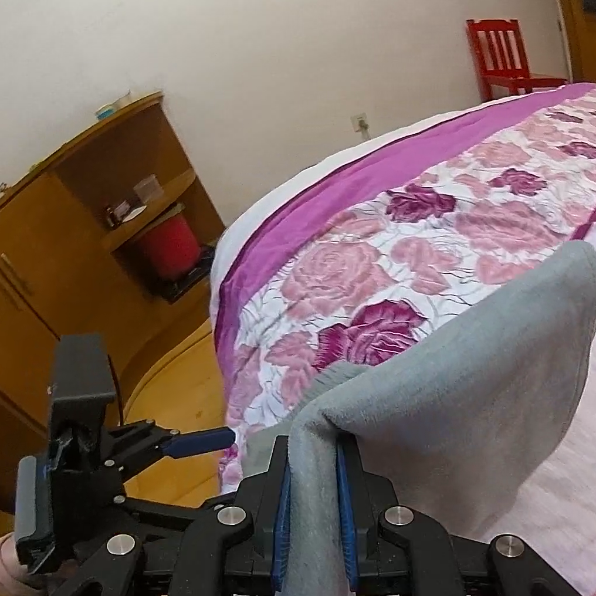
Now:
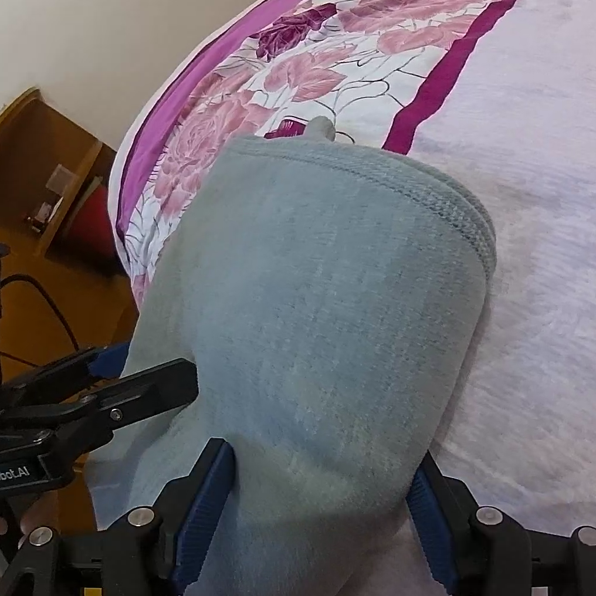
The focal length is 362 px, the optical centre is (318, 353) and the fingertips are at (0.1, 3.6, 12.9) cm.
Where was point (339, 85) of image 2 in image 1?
[444, 293]
